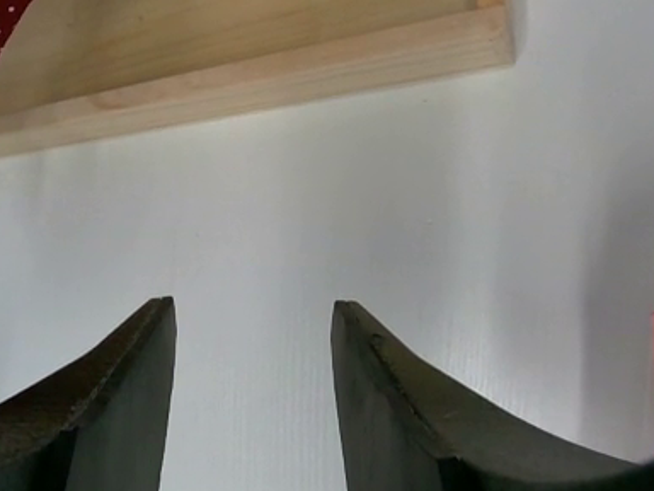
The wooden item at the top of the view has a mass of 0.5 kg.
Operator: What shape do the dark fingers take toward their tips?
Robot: Tapered, narrowing to a point
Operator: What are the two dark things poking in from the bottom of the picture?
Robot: Gripper fingers
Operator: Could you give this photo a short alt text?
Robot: Two dark gripper fingers hover over a white surface near a light wooden tray.
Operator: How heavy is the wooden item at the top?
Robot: 0.5 kg
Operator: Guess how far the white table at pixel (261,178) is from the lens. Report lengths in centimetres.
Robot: Approximately 48.1 cm.
